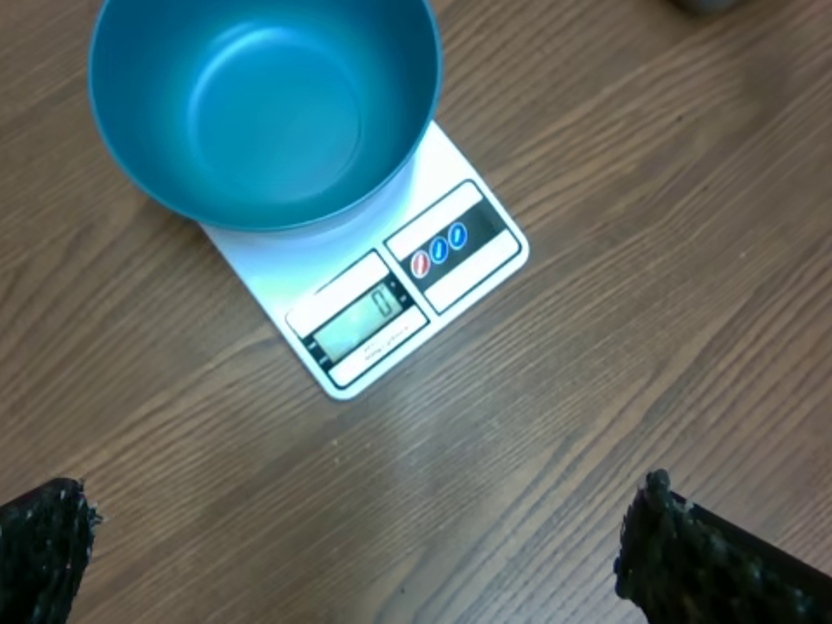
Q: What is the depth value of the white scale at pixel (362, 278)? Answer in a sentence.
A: The white scale sits about 0.336 m away.
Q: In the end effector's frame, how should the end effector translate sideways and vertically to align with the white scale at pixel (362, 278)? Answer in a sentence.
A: Shift 0.003 m to the left and 0.058 m down.
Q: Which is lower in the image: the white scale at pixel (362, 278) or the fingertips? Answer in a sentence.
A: The fingertips are lower in the image.
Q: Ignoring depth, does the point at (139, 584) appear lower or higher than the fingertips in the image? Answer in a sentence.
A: The point at (139, 584) is lower in the image.
